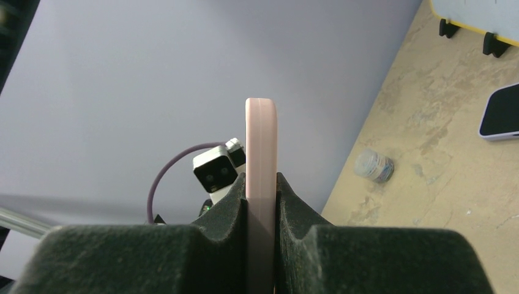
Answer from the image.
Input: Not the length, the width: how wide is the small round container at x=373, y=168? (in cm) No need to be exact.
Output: Approx. 7 centimetres.
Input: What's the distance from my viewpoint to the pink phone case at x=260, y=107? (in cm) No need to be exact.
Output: Approx. 11 centimetres.
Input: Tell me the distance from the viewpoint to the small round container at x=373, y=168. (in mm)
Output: Approx. 511 millimetres.
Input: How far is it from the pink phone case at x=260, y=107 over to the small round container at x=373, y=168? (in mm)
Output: Approx. 459 millimetres.
